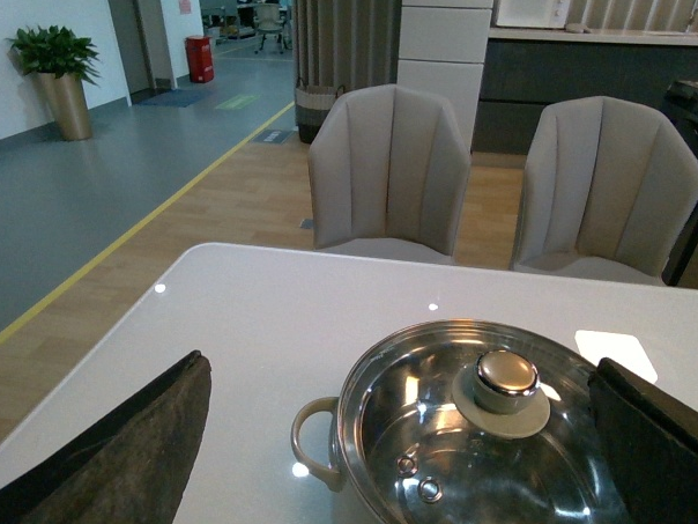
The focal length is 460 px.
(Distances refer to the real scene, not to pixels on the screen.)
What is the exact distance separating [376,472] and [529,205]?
1100 millimetres

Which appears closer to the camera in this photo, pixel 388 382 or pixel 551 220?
pixel 388 382

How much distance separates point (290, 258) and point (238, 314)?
6.90 inches

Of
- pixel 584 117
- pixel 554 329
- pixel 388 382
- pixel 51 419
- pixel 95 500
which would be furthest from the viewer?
pixel 584 117

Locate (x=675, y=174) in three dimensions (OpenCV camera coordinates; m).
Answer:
(0.890, -0.239, 1.240)

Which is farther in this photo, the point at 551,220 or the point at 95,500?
the point at 551,220

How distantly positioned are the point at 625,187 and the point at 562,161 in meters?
0.206

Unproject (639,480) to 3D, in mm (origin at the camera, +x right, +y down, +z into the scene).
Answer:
(54, 41, 83)

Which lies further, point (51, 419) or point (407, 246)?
point (407, 246)

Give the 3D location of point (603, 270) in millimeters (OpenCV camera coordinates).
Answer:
(768, 25, 1372)

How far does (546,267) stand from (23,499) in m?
1.462

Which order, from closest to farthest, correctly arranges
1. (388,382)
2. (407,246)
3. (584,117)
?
(388,382)
(584,117)
(407,246)

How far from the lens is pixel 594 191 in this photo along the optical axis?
4.427ft

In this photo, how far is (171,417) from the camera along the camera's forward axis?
82 millimetres

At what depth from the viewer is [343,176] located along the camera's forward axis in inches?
56.77

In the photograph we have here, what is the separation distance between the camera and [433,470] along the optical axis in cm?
39.2

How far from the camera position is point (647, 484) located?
8.1 centimetres

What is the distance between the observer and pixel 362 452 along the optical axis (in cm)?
33.8

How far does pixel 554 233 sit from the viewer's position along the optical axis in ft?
4.575

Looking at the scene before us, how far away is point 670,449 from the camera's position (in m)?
0.076

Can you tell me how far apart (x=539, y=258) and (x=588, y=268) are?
14.5 cm

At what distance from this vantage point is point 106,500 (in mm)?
65
